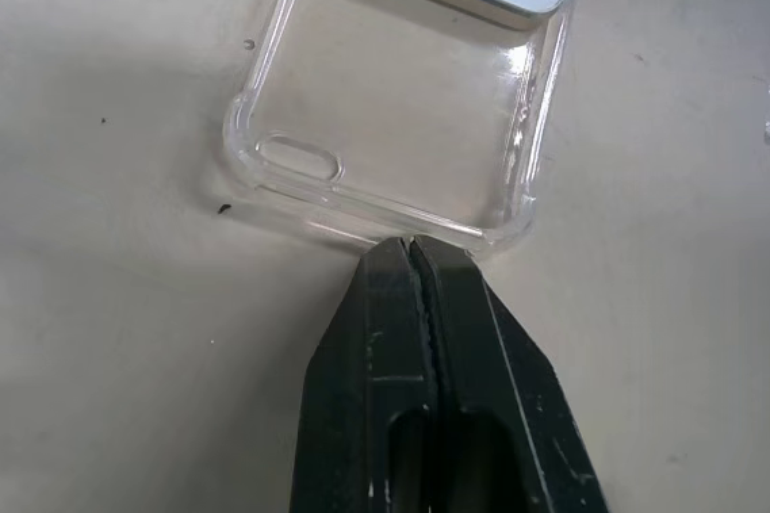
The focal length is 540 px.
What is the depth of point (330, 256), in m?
0.099
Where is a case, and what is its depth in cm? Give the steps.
Position in the image: (387, 114)
Opposite edges: (259, 52), (538, 143)
Span in pixels = sqrt((538 - 259)**2 + (143 - 52)**2) = 293 px
Real span ~ 6.0 cm
Depth = focal length * real span / span in pixels = 540 * 6.0 / 293 = 11.1 cm
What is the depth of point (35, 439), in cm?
8.6
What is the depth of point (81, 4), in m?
0.103
